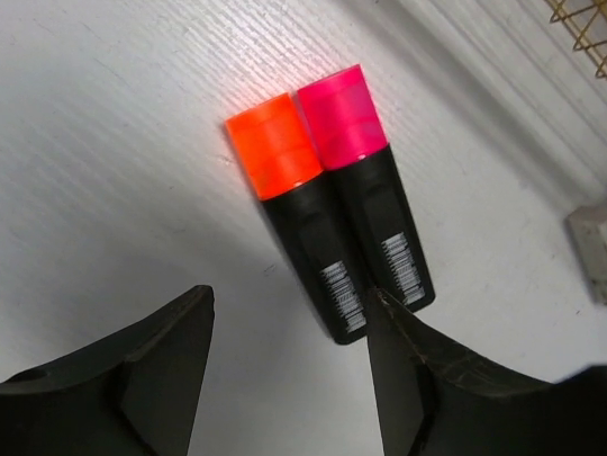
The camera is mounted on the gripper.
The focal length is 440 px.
Prompt: At what distance from the camera does the surface at (402, 152) appear?
A) 857 mm
B) 516 mm
C) 187 mm
D) 310 mm
Response: C

Prompt: Looking at this photo, what's the depth of the surface at (284, 36)?
A) 112 mm
B) 75 mm
C) 251 mm
D) 168 mm
Response: D

Prompt: Any idea how far the surface at (402, 152) is from the surface at (284, 36)?
A) 140 mm
B) 66 mm
Response: B

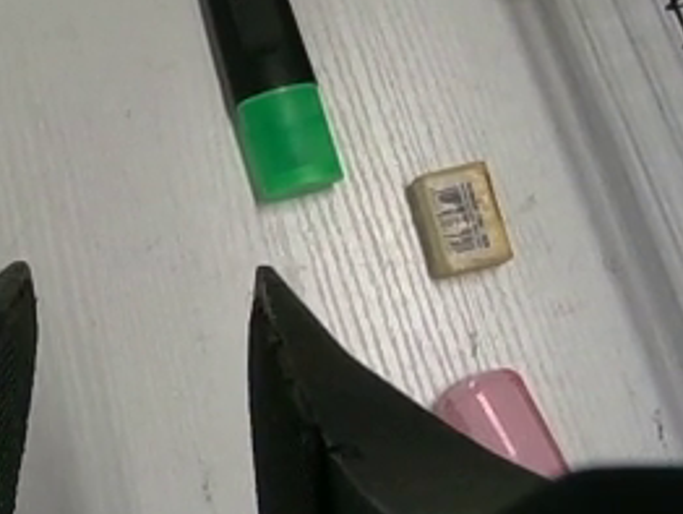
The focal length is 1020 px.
Prompt: At what distance from the camera does the surface at (108, 215) appear?
A) 322 mm
B) 158 mm
C) 78 mm
Response: A

Prompt: Looking at this photo, what's the depth of the surface at (24, 348)?
A) 134 mm
B) 69 mm
Response: A

Prompt: Any idea how far the surface at (504, 343) is from the surface at (24, 348)?
A) 219 mm
B) 44 mm
C) 128 mm
D) 75 mm
Response: A

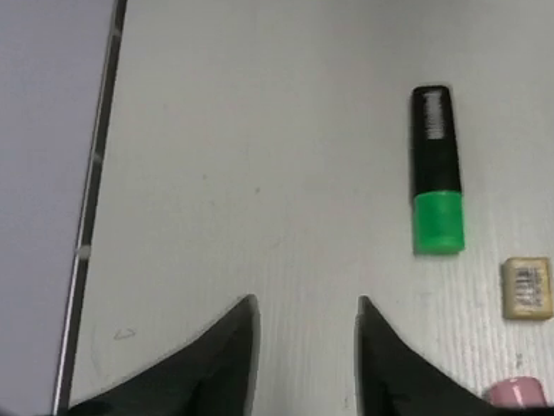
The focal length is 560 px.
Prompt: At what distance from the camera does the surface at (111, 398) appear?
A) 180 mm
B) 84 mm
Response: B

Prompt: Looking at this photo, what's the depth of the surface at (499, 323)?
A) 202 mm
B) 288 mm
Response: B

Prompt: Any idea how far the surface at (294, 129) is from the surface at (186, 124)?
A) 36 mm
B) 71 mm
C) 140 mm
Response: B

